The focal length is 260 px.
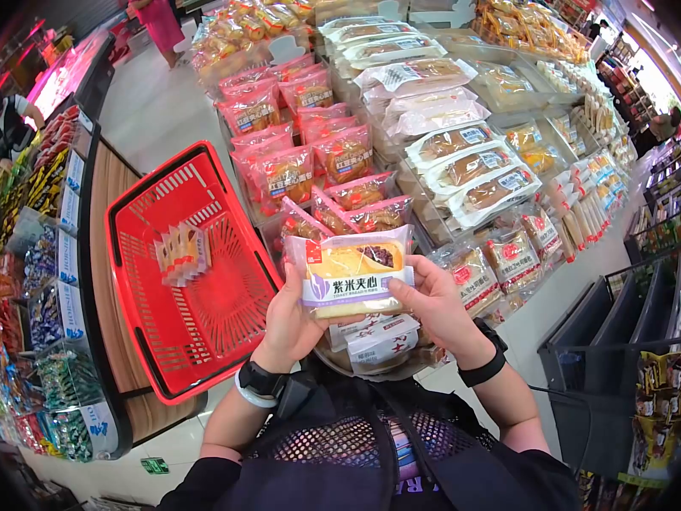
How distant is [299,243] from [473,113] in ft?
1.531

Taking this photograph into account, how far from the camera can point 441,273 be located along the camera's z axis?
288mm

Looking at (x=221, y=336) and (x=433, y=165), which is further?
(x=221, y=336)

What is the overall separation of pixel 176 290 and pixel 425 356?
62.3 centimetres

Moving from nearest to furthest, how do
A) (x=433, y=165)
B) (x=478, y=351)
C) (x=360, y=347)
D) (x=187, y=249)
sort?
1. (x=478, y=351)
2. (x=360, y=347)
3. (x=433, y=165)
4. (x=187, y=249)

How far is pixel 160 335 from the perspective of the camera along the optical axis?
43.8 centimetres

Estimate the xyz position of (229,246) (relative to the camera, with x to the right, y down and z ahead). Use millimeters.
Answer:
(-307, -23, 678)

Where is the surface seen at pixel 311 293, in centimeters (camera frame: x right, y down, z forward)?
(-3.2, 4.2, 28.9)

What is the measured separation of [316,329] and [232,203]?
0.968 feet

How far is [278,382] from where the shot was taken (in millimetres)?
291

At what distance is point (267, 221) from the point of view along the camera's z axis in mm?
521

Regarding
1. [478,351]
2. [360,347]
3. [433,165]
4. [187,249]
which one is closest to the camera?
[478,351]

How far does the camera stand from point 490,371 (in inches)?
10.23

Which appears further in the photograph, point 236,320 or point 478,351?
point 236,320

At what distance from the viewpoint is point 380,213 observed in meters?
0.473

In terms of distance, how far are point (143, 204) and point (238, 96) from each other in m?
0.340

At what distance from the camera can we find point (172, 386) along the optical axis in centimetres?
36.7

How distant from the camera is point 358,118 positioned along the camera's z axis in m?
0.521

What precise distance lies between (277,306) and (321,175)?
38.0 cm

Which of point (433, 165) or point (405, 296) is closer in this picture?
point (405, 296)

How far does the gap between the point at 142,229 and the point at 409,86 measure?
0.734 metres

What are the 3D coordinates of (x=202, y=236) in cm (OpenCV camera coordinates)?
(-37.7, -5.0, 64.4)

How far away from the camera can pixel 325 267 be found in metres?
0.282
